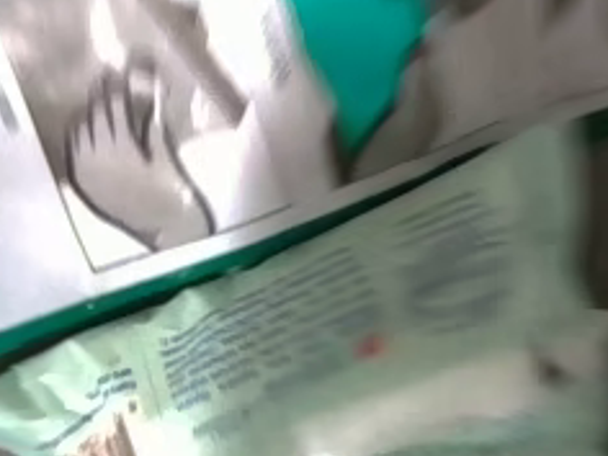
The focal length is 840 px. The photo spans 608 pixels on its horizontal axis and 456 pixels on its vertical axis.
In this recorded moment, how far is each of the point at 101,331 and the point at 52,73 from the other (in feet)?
0.150

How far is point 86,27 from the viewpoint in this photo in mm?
144

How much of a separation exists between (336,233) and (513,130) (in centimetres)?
3.9

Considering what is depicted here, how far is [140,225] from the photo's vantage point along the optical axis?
15.0cm

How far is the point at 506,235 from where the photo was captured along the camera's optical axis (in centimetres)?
16.2

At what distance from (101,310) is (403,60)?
2.82 inches

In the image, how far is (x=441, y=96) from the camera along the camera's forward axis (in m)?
0.158

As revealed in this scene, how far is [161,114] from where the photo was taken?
14.8cm

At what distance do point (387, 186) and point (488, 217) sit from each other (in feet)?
0.067

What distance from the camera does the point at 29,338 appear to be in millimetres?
153

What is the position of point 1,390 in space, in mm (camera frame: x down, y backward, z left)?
(30, -150, 55)

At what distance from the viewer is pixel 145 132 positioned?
14.8cm

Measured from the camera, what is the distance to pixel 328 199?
0.157m

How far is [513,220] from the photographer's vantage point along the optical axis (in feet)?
0.534

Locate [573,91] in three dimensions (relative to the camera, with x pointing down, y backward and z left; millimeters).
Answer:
(-26, -164, -52)

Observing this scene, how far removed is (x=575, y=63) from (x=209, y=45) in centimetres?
7.0

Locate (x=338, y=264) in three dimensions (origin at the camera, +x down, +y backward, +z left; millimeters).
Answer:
(7, -157, -6)

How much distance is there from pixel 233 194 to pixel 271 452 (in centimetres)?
4.9
